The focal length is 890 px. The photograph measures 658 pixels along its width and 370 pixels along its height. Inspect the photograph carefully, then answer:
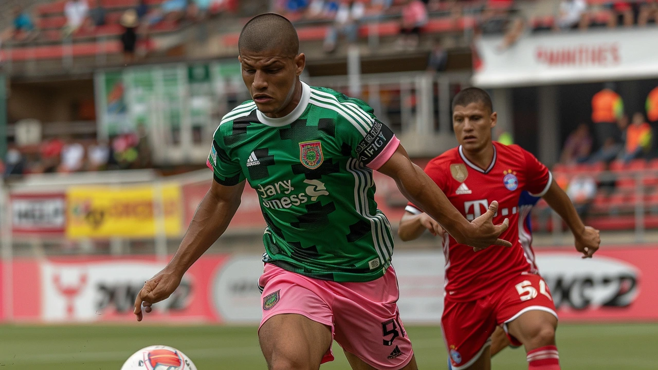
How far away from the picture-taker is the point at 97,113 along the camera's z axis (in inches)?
1120

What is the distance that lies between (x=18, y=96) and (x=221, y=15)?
26.9 feet

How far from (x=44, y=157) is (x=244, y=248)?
36.9ft

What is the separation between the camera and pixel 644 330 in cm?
1254

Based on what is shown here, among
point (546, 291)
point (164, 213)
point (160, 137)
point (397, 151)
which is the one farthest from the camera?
point (160, 137)

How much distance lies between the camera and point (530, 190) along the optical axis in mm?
6441

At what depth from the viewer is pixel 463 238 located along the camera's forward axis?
448cm

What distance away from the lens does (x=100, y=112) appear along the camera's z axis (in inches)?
1061

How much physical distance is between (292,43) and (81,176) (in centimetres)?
1671

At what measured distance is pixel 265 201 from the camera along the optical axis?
490cm

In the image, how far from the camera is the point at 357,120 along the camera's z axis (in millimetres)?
4625

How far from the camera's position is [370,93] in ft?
69.5

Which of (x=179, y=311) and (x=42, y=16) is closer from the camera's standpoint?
(x=179, y=311)

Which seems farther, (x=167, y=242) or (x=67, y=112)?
(x=67, y=112)

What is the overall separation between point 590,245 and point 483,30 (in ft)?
46.6

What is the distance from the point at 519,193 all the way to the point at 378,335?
6.35 feet

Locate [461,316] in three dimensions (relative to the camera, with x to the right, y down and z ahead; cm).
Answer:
(95, 93, 635)

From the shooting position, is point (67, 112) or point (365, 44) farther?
point (67, 112)

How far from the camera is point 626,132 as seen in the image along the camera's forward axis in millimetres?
18109

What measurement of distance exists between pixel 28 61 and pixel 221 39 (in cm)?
694

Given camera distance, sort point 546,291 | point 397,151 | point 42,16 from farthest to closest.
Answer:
1. point 42,16
2. point 546,291
3. point 397,151

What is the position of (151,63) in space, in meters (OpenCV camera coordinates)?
(-5.07, -3.47, 25.56)

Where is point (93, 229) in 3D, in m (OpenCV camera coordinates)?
(-4.38, 0.83, 16.58)
